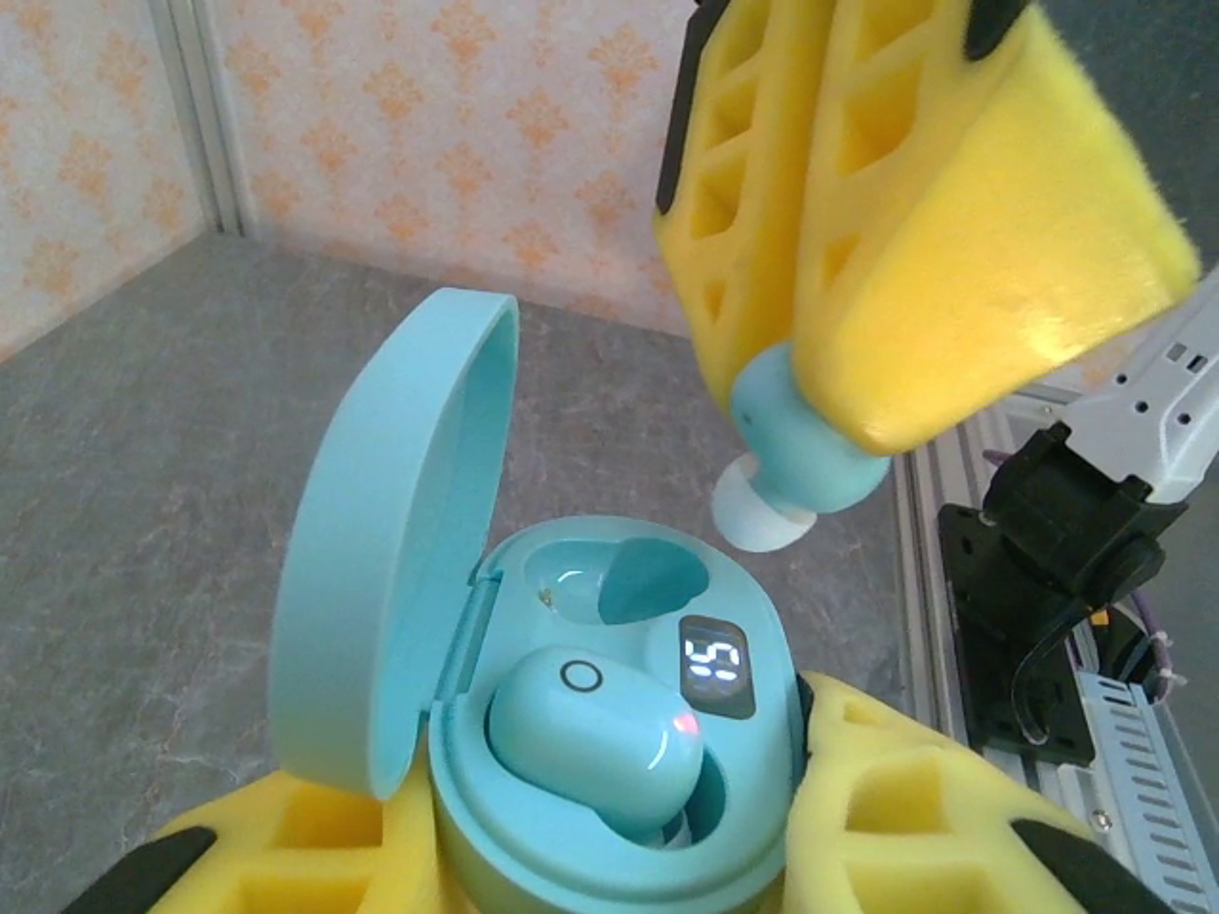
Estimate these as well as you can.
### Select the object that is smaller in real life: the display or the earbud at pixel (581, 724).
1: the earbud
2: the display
2: the display

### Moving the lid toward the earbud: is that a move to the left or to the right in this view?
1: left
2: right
2: right

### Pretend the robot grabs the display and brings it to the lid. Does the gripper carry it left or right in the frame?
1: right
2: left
2: left

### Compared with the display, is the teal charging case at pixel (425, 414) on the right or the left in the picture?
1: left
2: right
1: left

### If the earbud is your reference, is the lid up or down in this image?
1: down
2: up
2: up

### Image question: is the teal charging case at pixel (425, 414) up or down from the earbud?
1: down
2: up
2: up

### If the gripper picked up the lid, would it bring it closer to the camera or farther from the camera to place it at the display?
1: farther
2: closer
1: farther

